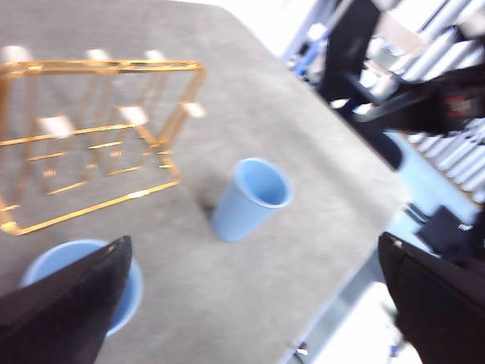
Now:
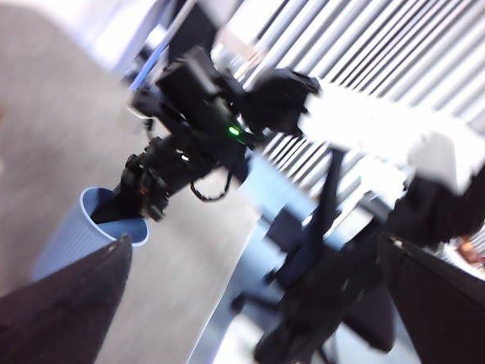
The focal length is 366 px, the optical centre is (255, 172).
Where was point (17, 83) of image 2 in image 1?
[208, 65]
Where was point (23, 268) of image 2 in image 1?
[209, 198]
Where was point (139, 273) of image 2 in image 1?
[293, 221]
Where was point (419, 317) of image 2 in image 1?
on the gripper
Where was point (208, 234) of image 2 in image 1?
[357, 204]
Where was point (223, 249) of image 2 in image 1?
[370, 220]
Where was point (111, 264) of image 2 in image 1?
on the gripper
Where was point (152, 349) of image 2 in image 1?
[301, 282]
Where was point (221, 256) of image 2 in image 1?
[367, 226]
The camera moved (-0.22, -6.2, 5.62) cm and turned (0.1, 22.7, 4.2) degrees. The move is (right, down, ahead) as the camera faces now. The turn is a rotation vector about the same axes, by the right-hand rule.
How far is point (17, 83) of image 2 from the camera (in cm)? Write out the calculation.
In image 1: (208, 65)
Lens distortion: small
Corrected for the turn = (208, 65) rotated by (-0.1, -22.7, -4.2) degrees = (34, 60)
Shift in y = 60 - 83 = -23 px
Pixels from centre = 60 - 172 = -112 px
Depth = (focal length * move down - pixels from centre * move ahead) / shift = (366 * (-6.2) - (-112) * 5.62) / (-23) = (-2269.2 - (-629.44)) / (-23) = -1639.76 / (-23) = 71.3 cm
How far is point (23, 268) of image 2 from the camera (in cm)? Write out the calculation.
In image 1: (209, 198)
Lens distortion: small
Corrected for the turn = (209, 198) rotated by (-0.1, -22.7, -4.2) degrees = (48, 212)
Shift in y = 212 - 268 = -56 px
Pixels from centre = 212 - 172 = 40 px
Depth = (focal length * move down - pixels from centre * move ahead) / shift = (366 * (-6.2) - 40 * 5.62) / (-56) = (-2269.2 - 224.8) / (-56) = -2494 / (-56) = 44.5 cm
